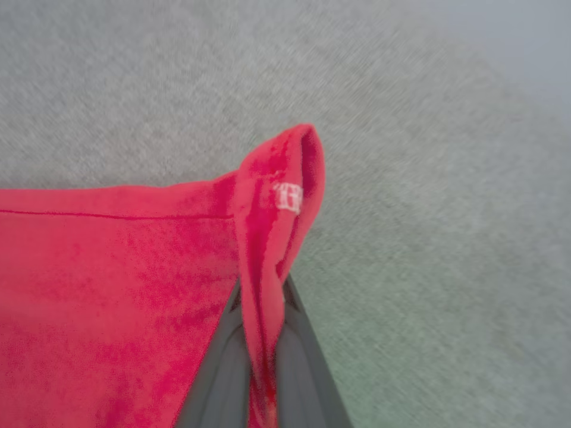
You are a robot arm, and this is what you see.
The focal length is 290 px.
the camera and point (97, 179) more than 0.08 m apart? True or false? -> true
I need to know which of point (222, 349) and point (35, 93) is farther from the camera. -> point (35, 93)
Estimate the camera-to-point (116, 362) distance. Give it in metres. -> roughly 0.105 m
